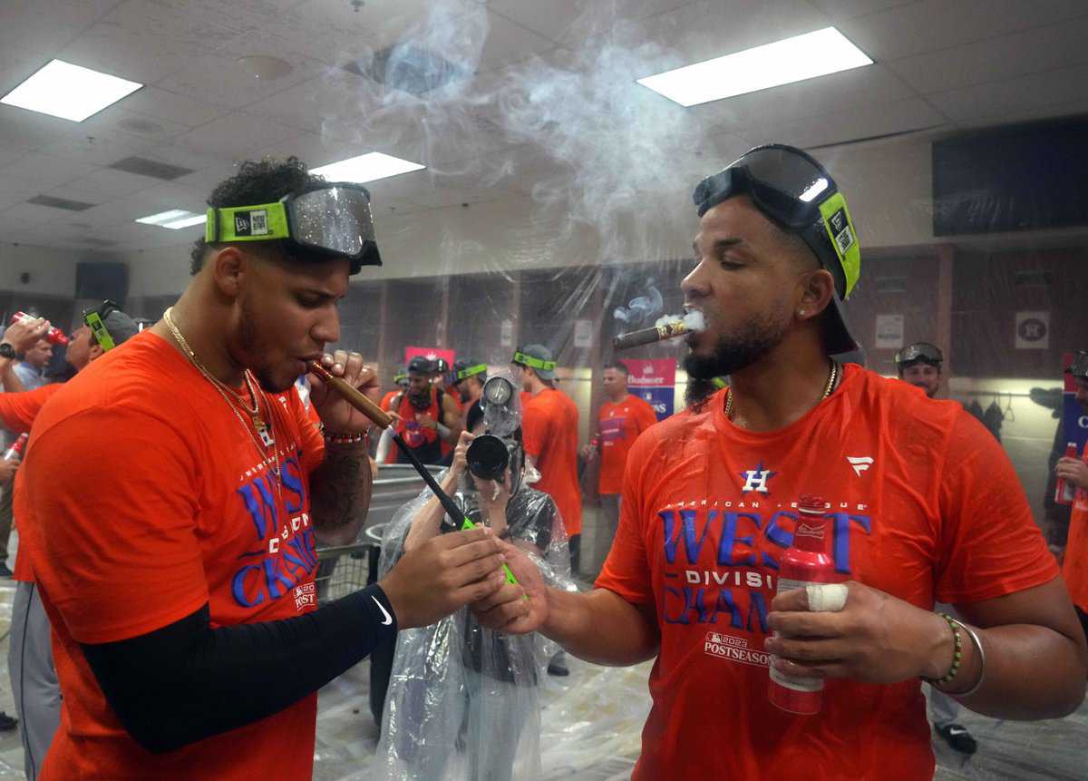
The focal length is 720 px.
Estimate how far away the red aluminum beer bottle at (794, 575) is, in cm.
100.5
